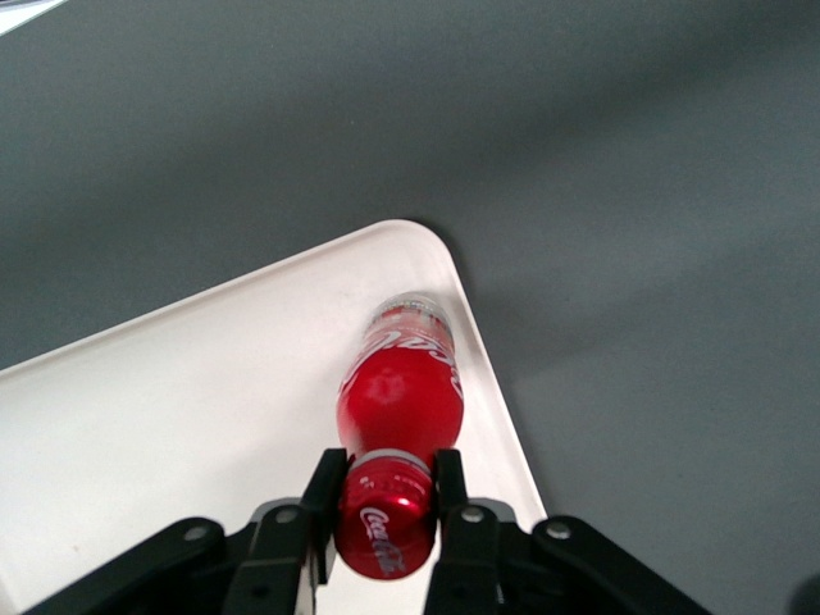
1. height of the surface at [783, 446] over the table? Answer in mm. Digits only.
0
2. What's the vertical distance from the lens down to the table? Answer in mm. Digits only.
303
